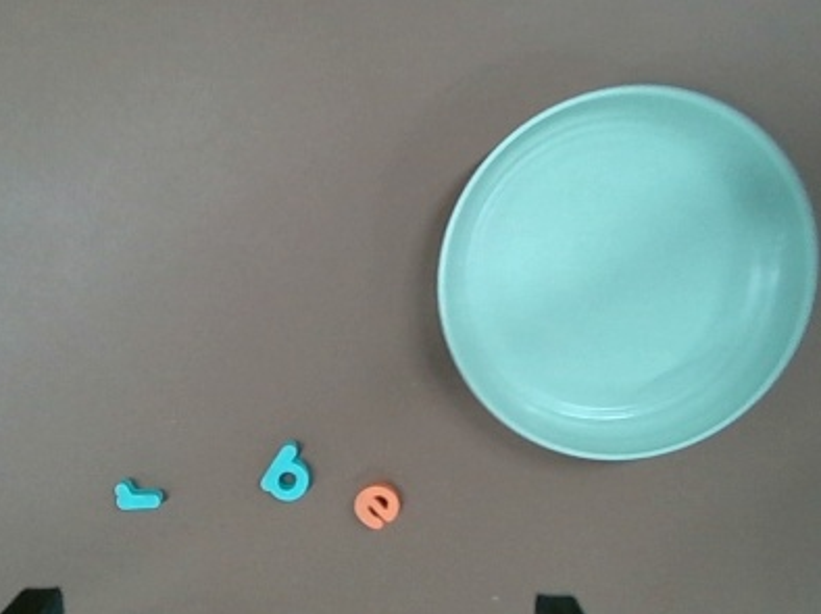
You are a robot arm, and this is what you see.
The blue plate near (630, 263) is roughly 20.0cm across.
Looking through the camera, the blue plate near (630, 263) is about 44.0cm away.
